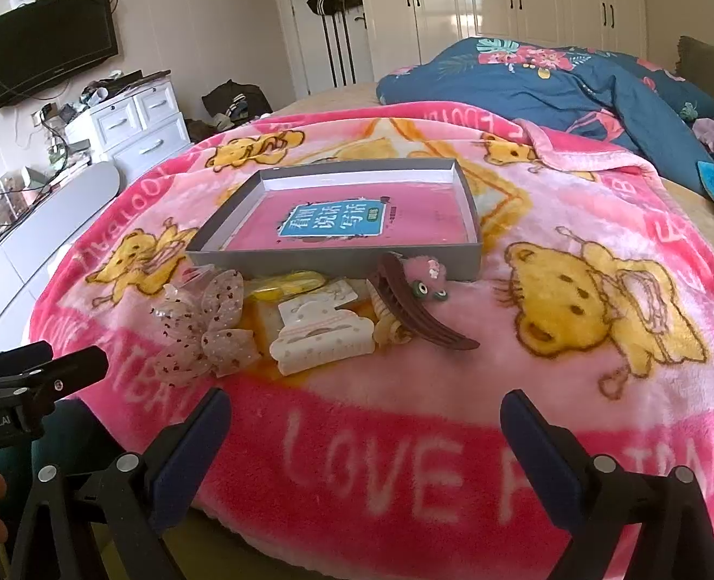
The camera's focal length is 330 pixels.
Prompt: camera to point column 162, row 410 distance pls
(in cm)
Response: 22.5 centimetres

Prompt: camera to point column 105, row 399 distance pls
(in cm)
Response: 23.3 centimetres

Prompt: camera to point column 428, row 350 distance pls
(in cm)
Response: 24.0 centimetres

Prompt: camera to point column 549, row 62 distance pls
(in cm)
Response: 48.5 centimetres

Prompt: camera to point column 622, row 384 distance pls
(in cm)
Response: 18.1 centimetres

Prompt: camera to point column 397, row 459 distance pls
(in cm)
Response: 18.4 centimetres

